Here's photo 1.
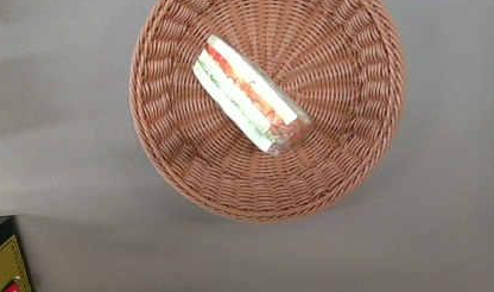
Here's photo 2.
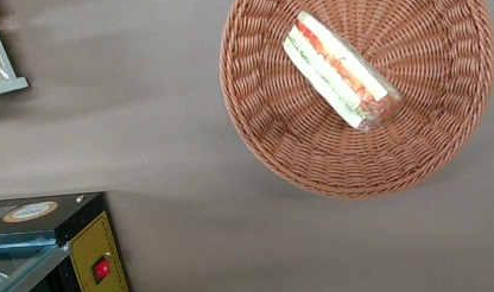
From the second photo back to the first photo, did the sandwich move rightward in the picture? No
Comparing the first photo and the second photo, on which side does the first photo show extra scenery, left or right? Right
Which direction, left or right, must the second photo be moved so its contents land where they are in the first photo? Left
